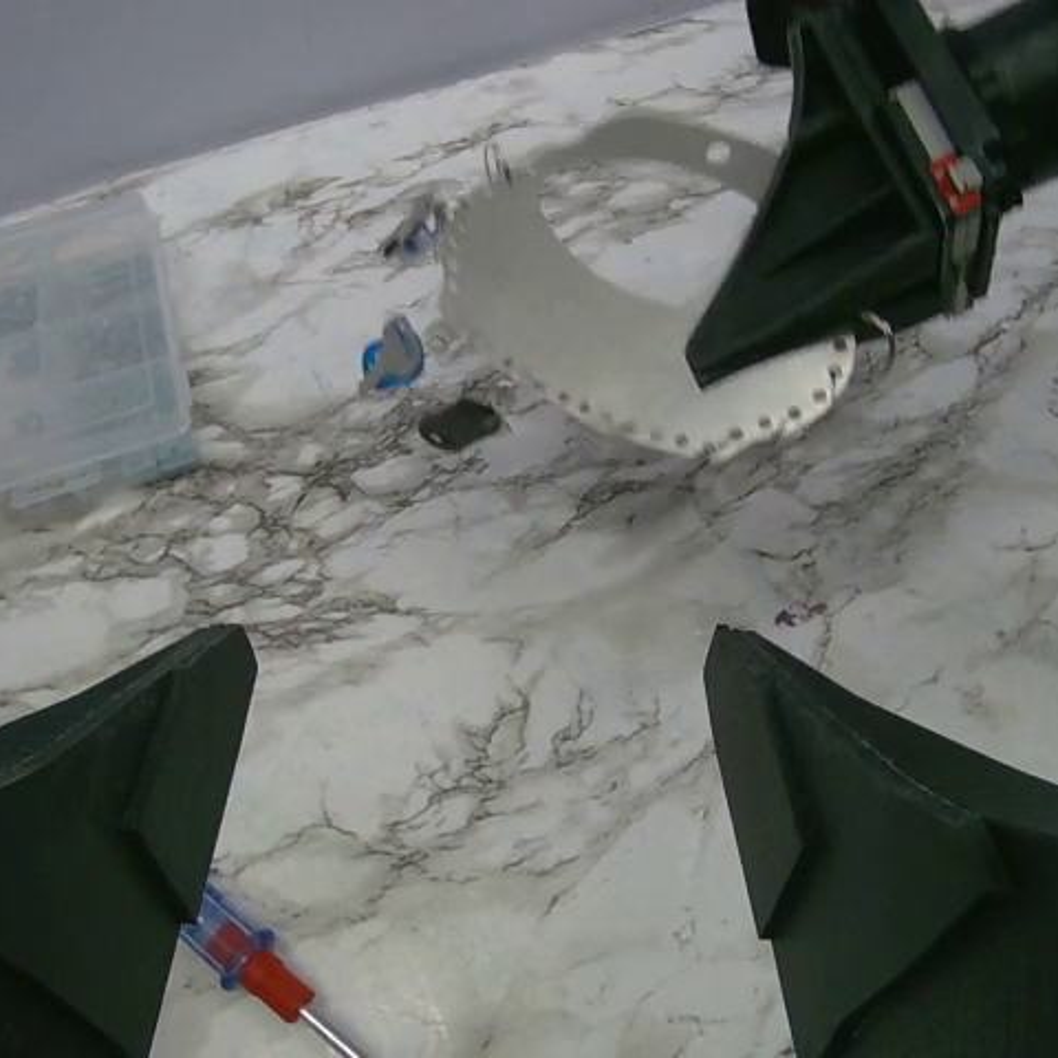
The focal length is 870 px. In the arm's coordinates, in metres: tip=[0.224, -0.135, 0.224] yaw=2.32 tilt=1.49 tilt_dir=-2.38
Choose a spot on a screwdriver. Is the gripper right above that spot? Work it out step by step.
Screwdriver: pixel (236, 946)
Where the gripper would land: (539, 919)
Error right in the picture ≈ -0.109 m
Error up in the picture ≈ -0.012 m
Picture right, in the arm's axes = (cos(yaw), sin(yaw)) = (cos(2.32), sin(2.32)) = (-0.681, 0.732)
Picture up, in the arm's axes = (-sin(yaw), cos(yaw)) = (-0.732, -0.681)
Move = error right × picture right + error up × picture up = -0.109 × (-0.681, 0.732) + (-0.012) × (-0.732, -0.681) = (0.083, -0.072) m
Goal = tip + move = (0.224, -0.135) + (0.083, -0.072) = (0.307, -0.207) m
Distance to move = √(0.083² + (-0.072)²) = 0.110 m
Lined up (within 0.02 m)? 0.110 ≥ 0.02, so no
